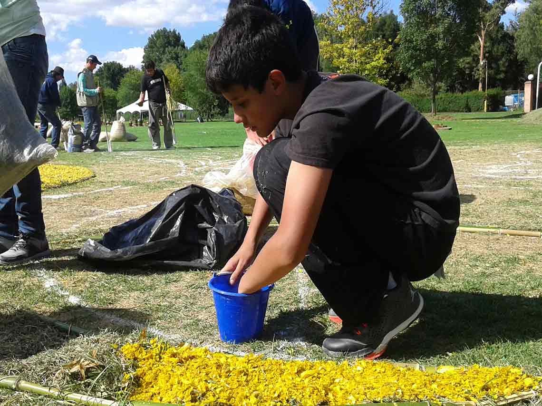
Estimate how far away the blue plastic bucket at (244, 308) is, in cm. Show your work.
Endpoints: (228, 272), (228, 343)
Real size ≈ 29.4 cm
Size in the image = 343 − 272 = 71 px
Focal length ≈ 530 px
Distance = focal length × real size ÷ size in the image = 530 × 29.4 ÷ 71 = 219.5 cm
